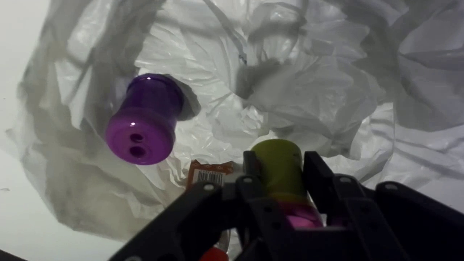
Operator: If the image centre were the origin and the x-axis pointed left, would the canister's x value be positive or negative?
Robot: Positive
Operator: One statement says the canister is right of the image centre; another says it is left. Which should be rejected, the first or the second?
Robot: The first
